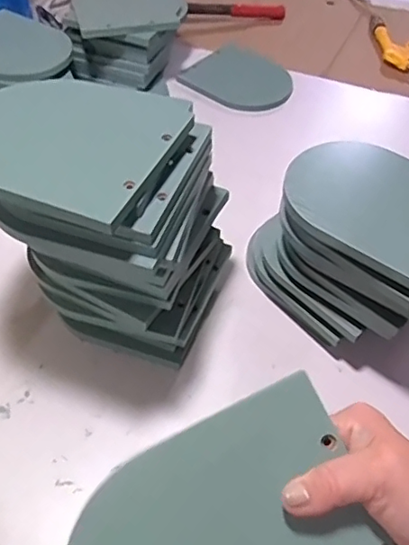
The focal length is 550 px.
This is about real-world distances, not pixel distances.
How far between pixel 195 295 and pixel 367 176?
0.215 meters

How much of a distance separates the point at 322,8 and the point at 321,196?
3.059ft

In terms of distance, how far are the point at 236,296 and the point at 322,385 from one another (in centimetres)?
14.9

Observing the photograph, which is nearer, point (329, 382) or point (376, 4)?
point (329, 382)

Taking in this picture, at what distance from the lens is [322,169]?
528 millimetres

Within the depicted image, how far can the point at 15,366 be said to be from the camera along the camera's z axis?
58.2 cm

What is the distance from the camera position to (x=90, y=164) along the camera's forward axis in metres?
0.428

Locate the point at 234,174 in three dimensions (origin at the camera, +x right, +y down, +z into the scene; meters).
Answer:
(0.048, -0.155, 0.866)

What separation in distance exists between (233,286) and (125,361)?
0.161 meters

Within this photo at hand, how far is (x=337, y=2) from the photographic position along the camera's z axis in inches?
49.28

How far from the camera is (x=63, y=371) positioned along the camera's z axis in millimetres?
581

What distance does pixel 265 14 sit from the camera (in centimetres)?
114.0

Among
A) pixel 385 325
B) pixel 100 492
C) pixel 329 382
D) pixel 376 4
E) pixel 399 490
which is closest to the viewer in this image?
pixel 399 490

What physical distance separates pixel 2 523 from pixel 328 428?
1.079ft

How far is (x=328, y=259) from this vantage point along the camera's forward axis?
1.684ft

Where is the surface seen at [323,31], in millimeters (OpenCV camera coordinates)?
(277, -558, 1273)

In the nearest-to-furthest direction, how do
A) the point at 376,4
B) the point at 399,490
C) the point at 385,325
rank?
the point at 399,490 < the point at 385,325 < the point at 376,4

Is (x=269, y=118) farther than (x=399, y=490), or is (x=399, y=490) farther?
(x=269, y=118)

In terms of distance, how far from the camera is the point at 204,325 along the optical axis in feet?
2.090

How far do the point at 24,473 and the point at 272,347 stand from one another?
28.1cm

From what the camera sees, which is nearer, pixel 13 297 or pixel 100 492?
pixel 100 492

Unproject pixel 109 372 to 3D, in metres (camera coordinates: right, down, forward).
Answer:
(-0.100, 0.106, 0.584)

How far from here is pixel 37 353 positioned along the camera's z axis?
59.1 centimetres
